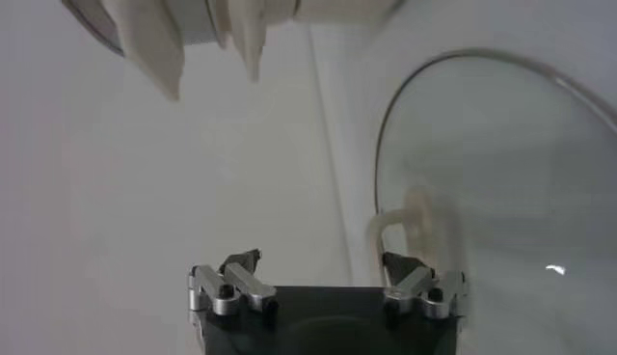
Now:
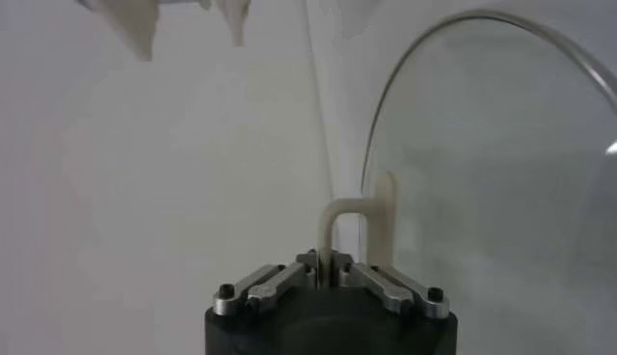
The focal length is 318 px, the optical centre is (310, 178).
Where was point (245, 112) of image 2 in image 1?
[250, 127]
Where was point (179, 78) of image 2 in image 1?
[187, 98]
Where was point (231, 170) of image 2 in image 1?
[238, 183]
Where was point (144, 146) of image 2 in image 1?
[154, 163]
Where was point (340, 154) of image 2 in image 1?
[342, 166]
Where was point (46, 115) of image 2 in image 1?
[62, 137]
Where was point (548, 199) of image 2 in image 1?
[529, 214]
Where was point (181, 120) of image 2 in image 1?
[189, 137]
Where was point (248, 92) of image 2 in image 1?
[252, 108]
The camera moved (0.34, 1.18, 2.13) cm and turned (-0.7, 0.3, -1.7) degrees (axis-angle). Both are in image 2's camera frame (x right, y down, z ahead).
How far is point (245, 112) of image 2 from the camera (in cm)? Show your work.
In image 1: (250, 127)
Lens distortion: small
Corrected for the turn = (250, 127) rotated by (0.7, -0.3, 1.7) degrees = (250, 121)
Disparity in y = 121 - 112 = 9 px, too small to triangulate
Depth by eye ~ 50.0 cm
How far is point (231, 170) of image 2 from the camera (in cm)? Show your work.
In image 1: (238, 183)
Lens distortion: small
Corrected for the turn = (238, 183) rotated by (0.7, -0.3, 1.7) degrees = (236, 177)
Disparity in y = 177 - 170 = 7 px, too small to triangulate
Depth by eye ~ 50.0 cm
